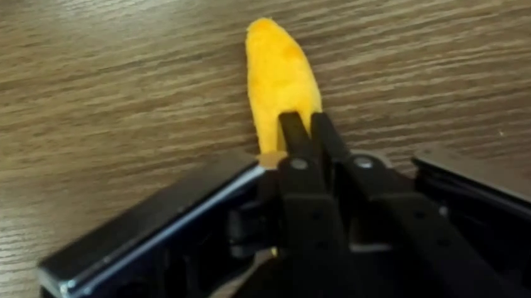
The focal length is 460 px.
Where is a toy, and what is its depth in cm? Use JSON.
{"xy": [276, 69], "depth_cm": 17.7}
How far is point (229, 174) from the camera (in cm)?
11.9
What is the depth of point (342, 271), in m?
0.077
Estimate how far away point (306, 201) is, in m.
0.101
